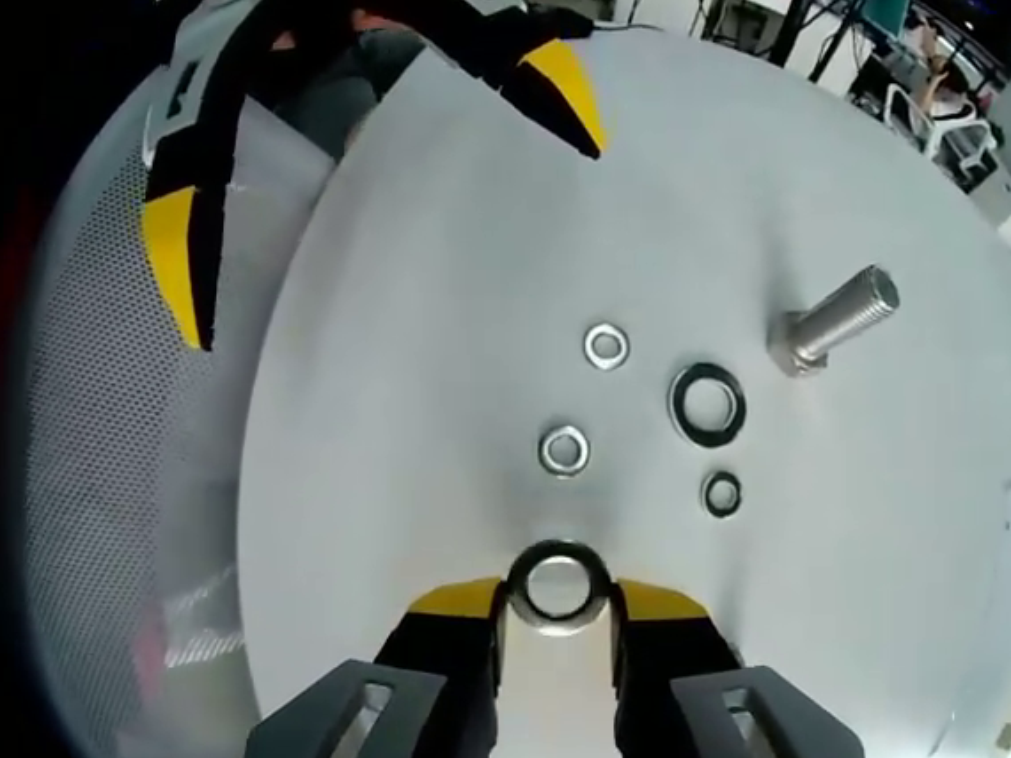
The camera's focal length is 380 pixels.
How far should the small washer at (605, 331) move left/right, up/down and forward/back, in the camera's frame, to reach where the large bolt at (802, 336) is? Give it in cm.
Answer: 8.3 centimeters to the right; 0.1 centimeters down; 2.2 centimeters back.
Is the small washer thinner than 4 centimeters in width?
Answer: Yes.
